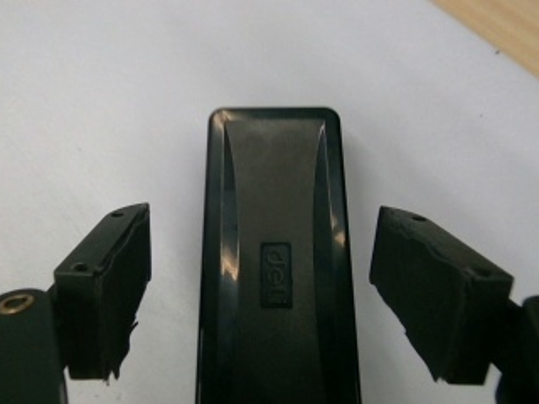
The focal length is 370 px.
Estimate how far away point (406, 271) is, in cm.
8.3
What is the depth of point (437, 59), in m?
0.17
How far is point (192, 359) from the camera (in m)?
0.14
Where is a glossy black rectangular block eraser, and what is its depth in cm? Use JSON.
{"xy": [277, 322], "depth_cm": 11.3}
